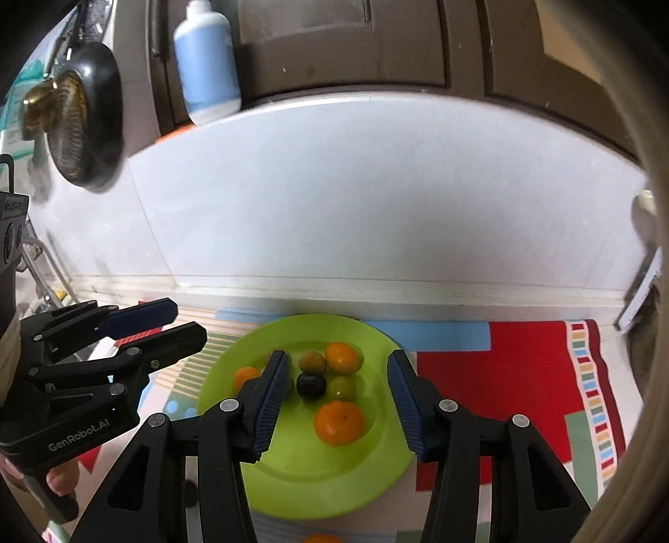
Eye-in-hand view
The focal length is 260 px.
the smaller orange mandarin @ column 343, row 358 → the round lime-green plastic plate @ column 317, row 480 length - 11.7 centimetres.
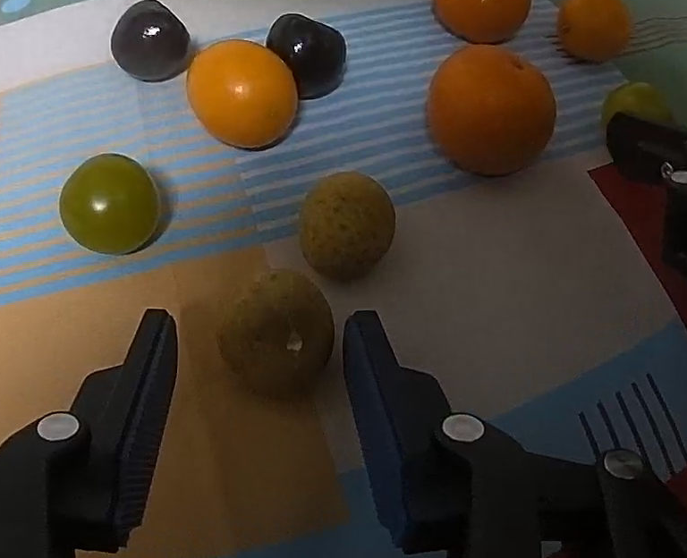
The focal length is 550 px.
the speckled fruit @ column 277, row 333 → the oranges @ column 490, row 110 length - 8.5 centimetres.
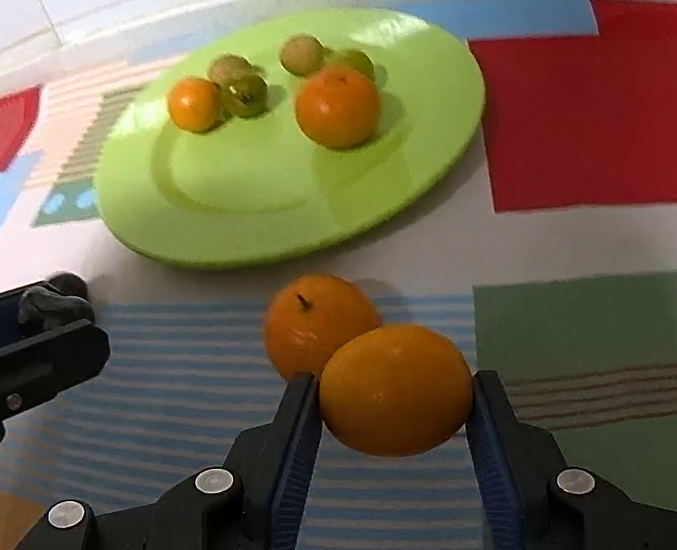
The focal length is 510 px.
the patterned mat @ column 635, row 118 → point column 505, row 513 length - 23.3 centimetres.
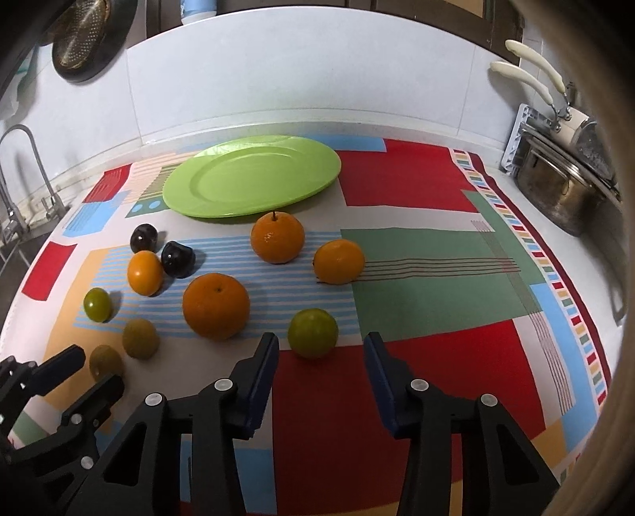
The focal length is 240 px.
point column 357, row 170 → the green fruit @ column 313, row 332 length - 24.4 centimetres.
